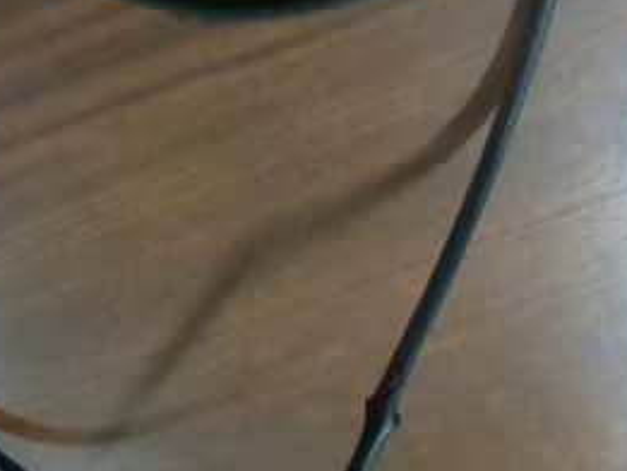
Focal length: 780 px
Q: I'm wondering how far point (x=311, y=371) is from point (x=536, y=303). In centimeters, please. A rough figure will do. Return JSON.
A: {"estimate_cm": 7}
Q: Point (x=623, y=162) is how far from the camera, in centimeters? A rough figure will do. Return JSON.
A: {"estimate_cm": 21}
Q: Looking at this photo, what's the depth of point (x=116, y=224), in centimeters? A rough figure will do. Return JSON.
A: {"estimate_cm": 22}
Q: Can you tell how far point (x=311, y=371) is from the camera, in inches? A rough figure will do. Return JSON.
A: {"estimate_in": 10}
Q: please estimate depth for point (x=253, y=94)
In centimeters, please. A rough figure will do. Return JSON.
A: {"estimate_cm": 20}
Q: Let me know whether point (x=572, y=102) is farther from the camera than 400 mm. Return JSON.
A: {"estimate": false}
